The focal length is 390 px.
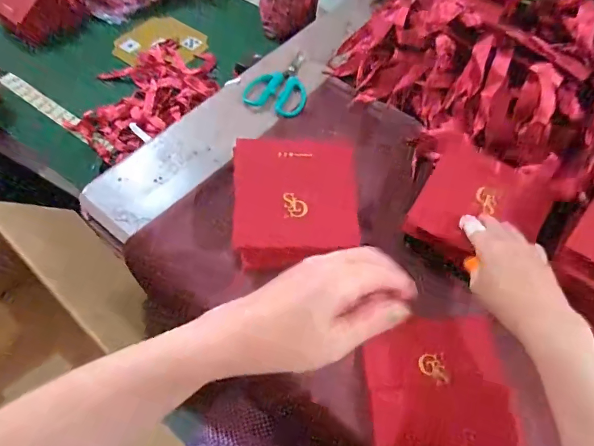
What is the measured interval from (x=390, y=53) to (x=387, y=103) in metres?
0.069

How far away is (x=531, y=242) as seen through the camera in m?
0.425

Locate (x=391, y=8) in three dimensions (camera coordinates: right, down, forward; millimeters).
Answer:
(133, -300, 546)

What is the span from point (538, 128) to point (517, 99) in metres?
0.044

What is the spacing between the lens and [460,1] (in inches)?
20.57

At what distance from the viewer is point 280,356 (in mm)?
242

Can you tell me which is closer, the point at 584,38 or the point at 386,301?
the point at 386,301

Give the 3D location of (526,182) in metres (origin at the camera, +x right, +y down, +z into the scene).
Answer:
(0.278, -0.049, 0.473)

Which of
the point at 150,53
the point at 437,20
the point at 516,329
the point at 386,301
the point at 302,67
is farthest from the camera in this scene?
the point at 150,53

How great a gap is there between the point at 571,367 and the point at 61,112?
41.07 inches

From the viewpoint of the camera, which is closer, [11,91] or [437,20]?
[437,20]

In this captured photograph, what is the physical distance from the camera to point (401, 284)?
10.81 inches

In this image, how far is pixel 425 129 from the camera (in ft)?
1.794

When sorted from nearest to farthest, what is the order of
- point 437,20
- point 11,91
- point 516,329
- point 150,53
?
point 516,329 < point 437,20 < point 11,91 < point 150,53

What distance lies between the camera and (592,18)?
1.755ft

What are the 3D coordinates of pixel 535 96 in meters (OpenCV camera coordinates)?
(0.288, -0.152, 0.471)

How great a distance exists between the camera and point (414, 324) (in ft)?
1.360

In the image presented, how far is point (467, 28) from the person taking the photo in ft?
1.725

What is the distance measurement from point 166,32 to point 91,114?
355 mm

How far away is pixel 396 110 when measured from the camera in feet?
1.856

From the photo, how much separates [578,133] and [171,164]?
51.4cm

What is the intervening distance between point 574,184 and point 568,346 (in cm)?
21.7

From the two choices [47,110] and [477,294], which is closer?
[477,294]
